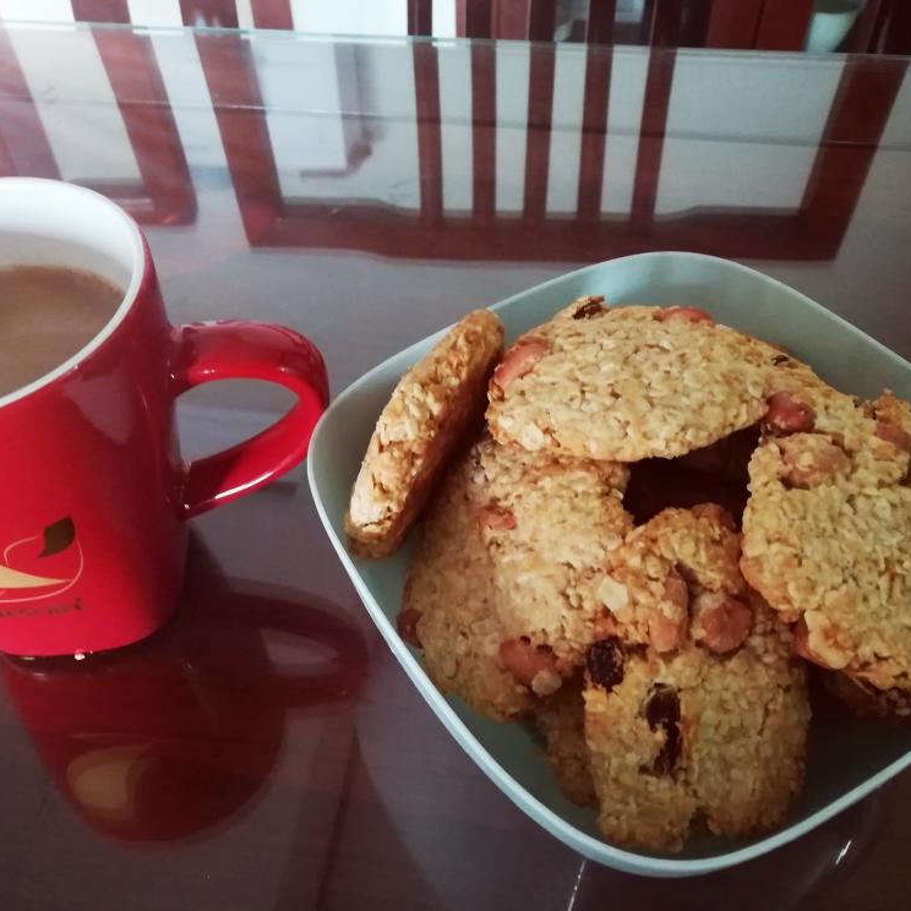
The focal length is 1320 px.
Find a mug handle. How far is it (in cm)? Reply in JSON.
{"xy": [249, 364], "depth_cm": 30.9}
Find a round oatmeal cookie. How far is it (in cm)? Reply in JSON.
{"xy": [632, 382], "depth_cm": 30.2}
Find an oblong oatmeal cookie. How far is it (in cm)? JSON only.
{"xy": [692, 691], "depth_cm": 28.5}
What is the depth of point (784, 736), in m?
0.291
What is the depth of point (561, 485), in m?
0.310
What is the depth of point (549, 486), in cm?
31.2
